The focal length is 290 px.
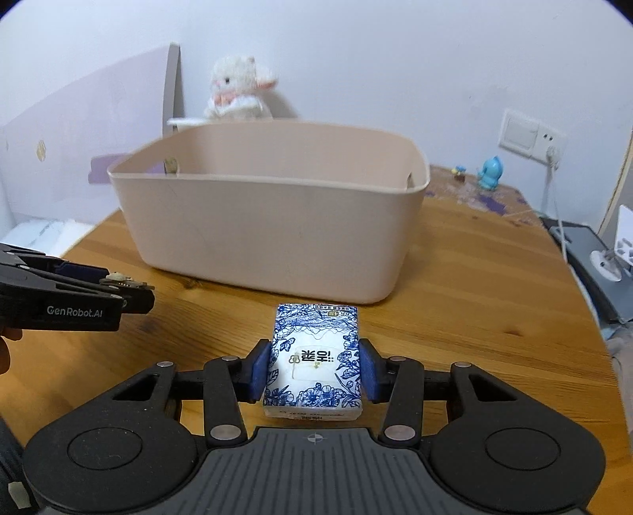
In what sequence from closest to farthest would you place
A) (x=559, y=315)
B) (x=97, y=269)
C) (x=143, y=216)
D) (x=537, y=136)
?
1. (x=97, y=269)
2. (x=143, y=216)
3. (x=559, y=315)
4. (x=537, y=136)

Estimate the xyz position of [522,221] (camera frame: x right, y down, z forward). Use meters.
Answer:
(0.368, -0.100, 0.428)

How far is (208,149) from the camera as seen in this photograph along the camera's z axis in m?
0.368

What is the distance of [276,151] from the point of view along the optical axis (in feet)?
1.192

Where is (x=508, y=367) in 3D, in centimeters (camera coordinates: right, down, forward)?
(17.0, 7.9, 21.3)

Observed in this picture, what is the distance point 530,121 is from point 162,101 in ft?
2.823

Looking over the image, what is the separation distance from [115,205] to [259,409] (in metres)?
0.883

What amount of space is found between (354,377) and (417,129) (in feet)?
1.988

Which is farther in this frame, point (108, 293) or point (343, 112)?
point (343, 112)

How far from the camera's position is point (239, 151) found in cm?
36.8

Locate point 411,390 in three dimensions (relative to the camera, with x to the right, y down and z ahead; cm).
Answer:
(2.7, 3.2, 7.6)

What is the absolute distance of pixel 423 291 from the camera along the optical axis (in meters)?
0.284

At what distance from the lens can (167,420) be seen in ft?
0.185

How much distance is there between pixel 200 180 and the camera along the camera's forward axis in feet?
0.608

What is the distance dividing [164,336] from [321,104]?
0.575 meters

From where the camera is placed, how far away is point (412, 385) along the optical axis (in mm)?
79

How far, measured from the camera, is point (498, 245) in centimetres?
35.9

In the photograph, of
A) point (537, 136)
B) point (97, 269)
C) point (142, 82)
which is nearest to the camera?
point (97, 269)

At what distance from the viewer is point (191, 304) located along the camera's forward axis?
0.259 metres

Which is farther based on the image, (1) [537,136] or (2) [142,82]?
(2) [142,82]

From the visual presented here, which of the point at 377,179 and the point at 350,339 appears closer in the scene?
the point at 350,339

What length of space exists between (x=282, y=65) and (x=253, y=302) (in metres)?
0.562

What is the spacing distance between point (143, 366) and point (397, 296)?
238 millimetres
